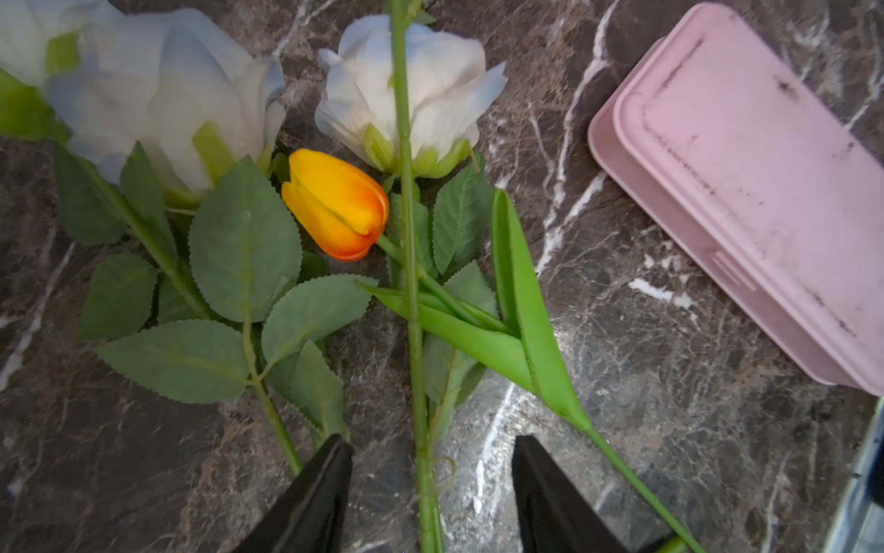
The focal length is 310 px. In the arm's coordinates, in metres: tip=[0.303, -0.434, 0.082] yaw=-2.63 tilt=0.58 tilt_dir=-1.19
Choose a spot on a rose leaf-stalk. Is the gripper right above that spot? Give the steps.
Rose leaf-stalk: at (271, 411)
Spot straight below the gripper: (423, 408)
Gap right in the picture: about -0.064 m
Gap up in the picture: about 0.000 m
Picture right, in the arm's axes = (cos(yaw), sin(yaw)) = (cos(-2.63), sin(-2.63)) = (-0.872, -0.490)
Picture up, in the arm's axes = (-sin(yaw), cos(yaw)) = (0.490, -0.872)
Move = gap right * picture right + gap up * picture up = -0.064 * (-0.872, -0.490) + 0.000 * (0.490, -0.872) = (0.056, 0.031) m
Goal = tip + move = (0.303, -0.434) + (0.056, 0.031) = (0.359, -0.403) m
Distance to move = sqrt(0.056^2 + 0.031^2) = 0.064 m
Lined up (within 0.02 m)? 0.064 >= 0.02, so no
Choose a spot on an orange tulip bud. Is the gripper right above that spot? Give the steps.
Orange tulip bud: at (336, 202)
Spot straight below the gripper: (423, 408)
Gap right in the picture: about -0.034 m
Gap up in the picture: about 0.078 m
Picture right, in the arm's axes = (cos(yaw), sin(yaw)) = (cos(-2.63), sin(-2.63)) = (-0.872, -0.490)
Picture up, in the arm's axes = (-sin(yaw), cos(yaw)) = (0.490, -0.872)
Move = gap right * picture right + gap up * picture up = -0.034 * (-0.872, -0.490) + 0.078 * (0.490, -0.872) = (0.068, -0.051) m
Goal = tip + move = (0.303, -0.434) + (0.068, -0.051) = (0.371, -0.485) m
Distance to move = sqrt(0.068^2 + (-0.051)^2) = 0.085 m
Lined up (within 0.02 m)? 0.085 >= 0.02, so no
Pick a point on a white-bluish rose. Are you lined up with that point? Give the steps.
White-bluish rose: at (411, 86)
Spot straight below the gripper: (423, 408)
Gap right in the picture: about -0.006 m
Gap up in the picture: about 0.119 m
Picture right, in the arm's axes = (cos(yaw), sin(yaw)) = (cos(-2.63), sin(-2.63)) = (-0.872, -0.490)
Picture up, in the arm's axes = (-sin(yaw), cos(yaw)) = (0.490, -0.872)
Move = gap right * picture right + gap up * picture up = -0.006 * (-0.872, -0.490) + 0.119 * (0.490, -0.872) = (0.064, -0.101) m
Goal = tip + move = (0.303, -0.434) + (0.064, -0.101) = (0.367, -0.535) m
Distance to move = sqrt(0.064^2 + (-0.101)^2) = 0.120 m
Lined up (within 0.02 m)? 0.120 >= 0.02, so no
